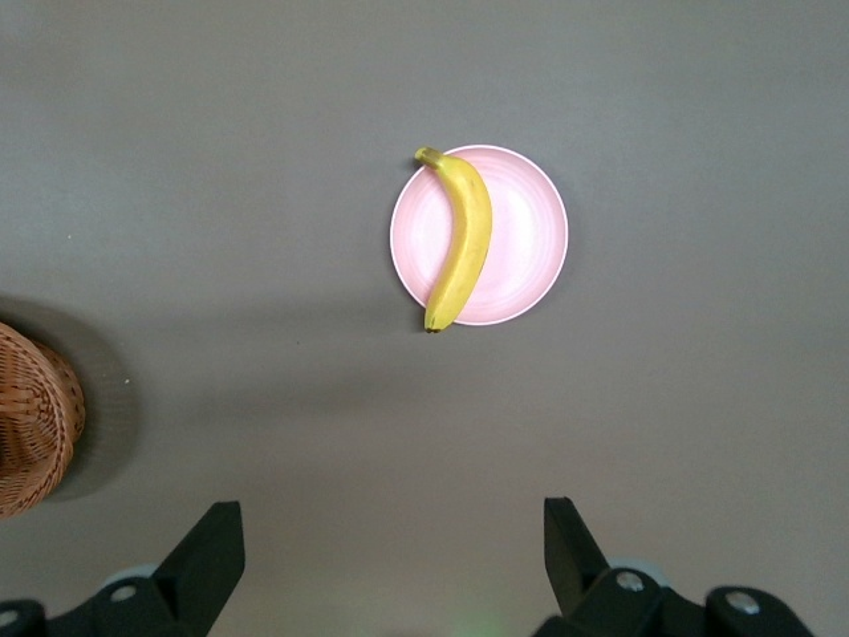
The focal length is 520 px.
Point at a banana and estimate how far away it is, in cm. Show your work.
Location: (467, 191)
Edges: (452, 155), (460, 310)
Size in pixels = sqrt((460 - 452)**2 + (310 - 155)**2) = 155 px
True size ~ 16.3 cm
Depth = focal length * true size / size in pixels = 520 * 16.3 / 155 = 54.7 cm
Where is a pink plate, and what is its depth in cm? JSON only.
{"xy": [528, 244], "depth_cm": 58.5}
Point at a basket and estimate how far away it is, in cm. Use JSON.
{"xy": [43, 408], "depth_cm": 58.8}
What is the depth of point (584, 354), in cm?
61.6
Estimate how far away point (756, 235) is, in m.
0.593
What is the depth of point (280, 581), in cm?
66.4
